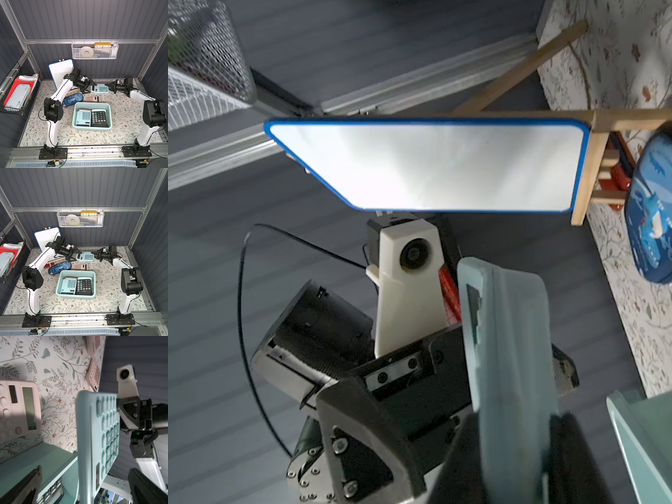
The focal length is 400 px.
The camera sees the teal calculator at (507, 382) at a depth of 8.7 cm.
The estimated depth of the point at (352, 268) from the camera is 84.0 cm.
Going straight from the teal calculator at (507, 382) to the point at (647, 351) covers 69.8 cm.
The point at (255, 17) lies at roughly 48.0 cm from the camera.
The distance from the camera to the point at (507, 55) comes out to 72.6 cm.
From where the picture was taken, the point at (647, 351) is about 65.6 cm away.
The picture puts the point at (179, 465) at a depth of 91.8 cm.
Looking at the point at (639, 137) and the point at (597, 347), the one further back is the point at (597, 347).
